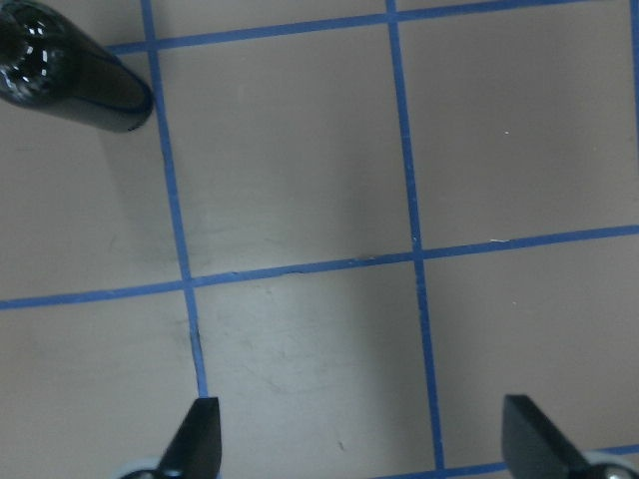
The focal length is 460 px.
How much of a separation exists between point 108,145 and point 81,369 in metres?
0.236

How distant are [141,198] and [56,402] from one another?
237 mm

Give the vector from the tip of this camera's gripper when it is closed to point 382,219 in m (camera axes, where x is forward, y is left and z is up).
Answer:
(0.314, -0.049, 0.079)

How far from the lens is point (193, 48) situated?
45.8cm

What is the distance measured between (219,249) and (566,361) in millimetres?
384

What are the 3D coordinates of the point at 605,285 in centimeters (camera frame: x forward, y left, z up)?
(48.2, -29.5, -4.9)

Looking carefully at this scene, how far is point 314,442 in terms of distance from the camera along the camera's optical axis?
49.4cm

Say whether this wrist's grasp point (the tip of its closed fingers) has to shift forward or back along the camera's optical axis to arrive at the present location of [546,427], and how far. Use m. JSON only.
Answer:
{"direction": "back", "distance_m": 0.038}

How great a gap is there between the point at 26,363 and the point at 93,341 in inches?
2.97

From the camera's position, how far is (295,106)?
18.25 inches

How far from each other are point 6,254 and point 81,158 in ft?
0.420

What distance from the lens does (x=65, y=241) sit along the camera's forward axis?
47.3cm

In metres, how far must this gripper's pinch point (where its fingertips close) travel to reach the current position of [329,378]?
0.340

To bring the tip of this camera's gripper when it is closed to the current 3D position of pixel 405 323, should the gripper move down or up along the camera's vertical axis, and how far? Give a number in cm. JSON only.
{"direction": "down", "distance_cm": 3.1}

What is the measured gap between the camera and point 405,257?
478 millimetres

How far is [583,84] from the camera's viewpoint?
1.523 feet

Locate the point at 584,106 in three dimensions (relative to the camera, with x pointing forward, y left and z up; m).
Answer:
(0.466, -0.264, 0.134)

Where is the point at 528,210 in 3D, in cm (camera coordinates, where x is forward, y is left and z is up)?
(47.5, -21.0, 2.9)

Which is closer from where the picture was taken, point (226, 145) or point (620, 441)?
point (226, 145)

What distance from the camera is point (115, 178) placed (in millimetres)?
468

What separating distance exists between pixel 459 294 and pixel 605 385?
0.187 m

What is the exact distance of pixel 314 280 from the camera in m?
0.479

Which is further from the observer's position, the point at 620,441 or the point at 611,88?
the point at 620,441

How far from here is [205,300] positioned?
1.574ft
